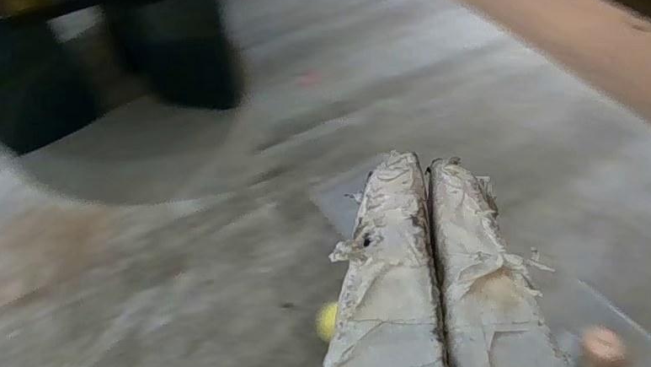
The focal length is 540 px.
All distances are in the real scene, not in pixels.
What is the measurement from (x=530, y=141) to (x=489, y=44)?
15.33 inches

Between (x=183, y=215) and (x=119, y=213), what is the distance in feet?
0.475

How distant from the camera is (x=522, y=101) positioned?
115.9 centimetres

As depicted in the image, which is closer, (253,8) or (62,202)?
(62,202)

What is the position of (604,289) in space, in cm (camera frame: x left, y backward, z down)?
(-42.9, -78.9, 16.3)

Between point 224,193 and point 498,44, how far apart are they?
77.0 centimetres

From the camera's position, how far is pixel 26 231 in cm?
114.5

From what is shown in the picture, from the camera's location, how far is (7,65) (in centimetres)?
120.4

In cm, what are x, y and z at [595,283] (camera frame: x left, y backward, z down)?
(-42.2, -80.3, 15.5)

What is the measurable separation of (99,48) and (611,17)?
1.430 meters

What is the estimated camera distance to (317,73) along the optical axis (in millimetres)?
1383

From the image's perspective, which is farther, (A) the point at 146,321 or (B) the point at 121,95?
(B) the point at 121,95

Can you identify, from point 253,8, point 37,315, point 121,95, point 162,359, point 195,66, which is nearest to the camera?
point 162,359

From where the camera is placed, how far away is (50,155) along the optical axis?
4.356 ft

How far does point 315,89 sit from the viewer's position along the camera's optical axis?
4.372 ft

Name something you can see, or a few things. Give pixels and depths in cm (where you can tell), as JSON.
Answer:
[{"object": "beige die", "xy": [603, 352], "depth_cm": 66.6}, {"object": "floor ball", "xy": [326, 320]}]

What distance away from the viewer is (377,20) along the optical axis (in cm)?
152.9

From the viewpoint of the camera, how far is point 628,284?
788 mm
